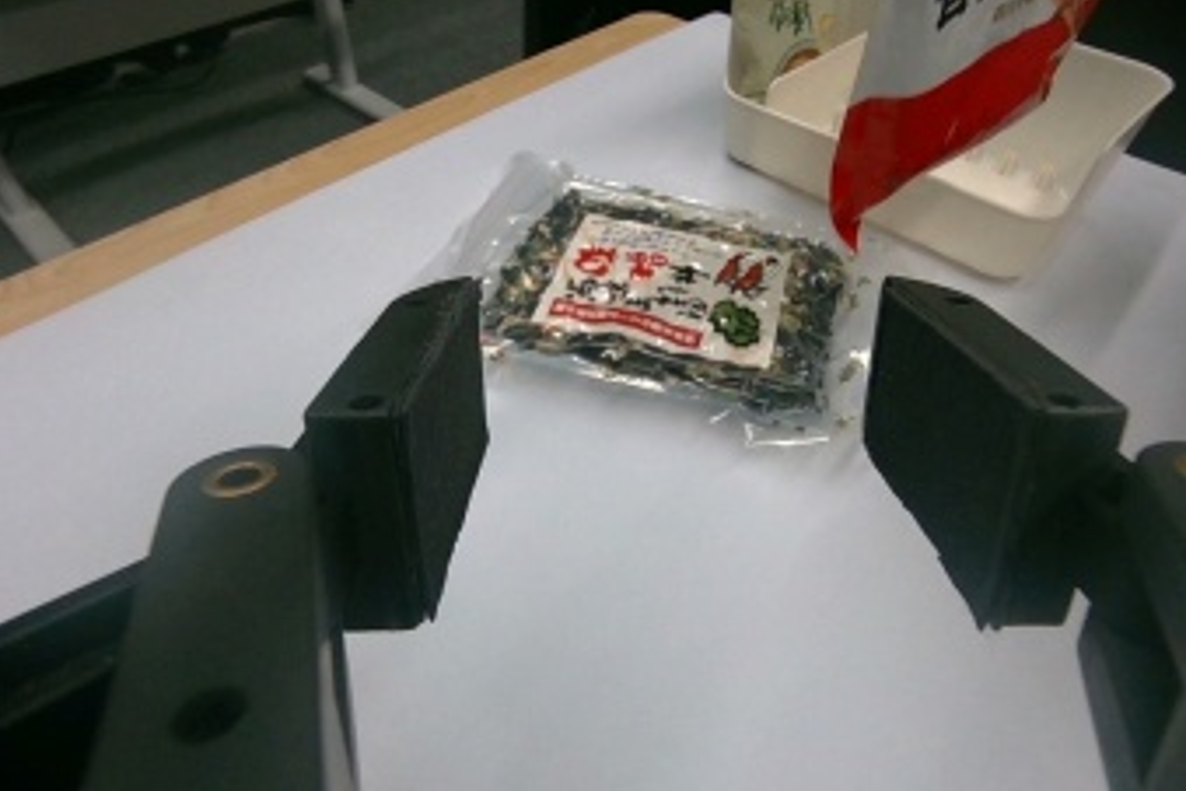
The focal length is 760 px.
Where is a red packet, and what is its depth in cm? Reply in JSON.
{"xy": [981, 12], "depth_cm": 26.6}
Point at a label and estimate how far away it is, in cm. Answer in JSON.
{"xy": [676, 292], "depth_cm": 39.4}
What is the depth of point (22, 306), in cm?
40.8
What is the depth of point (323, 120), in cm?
184.8
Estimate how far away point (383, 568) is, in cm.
7.9
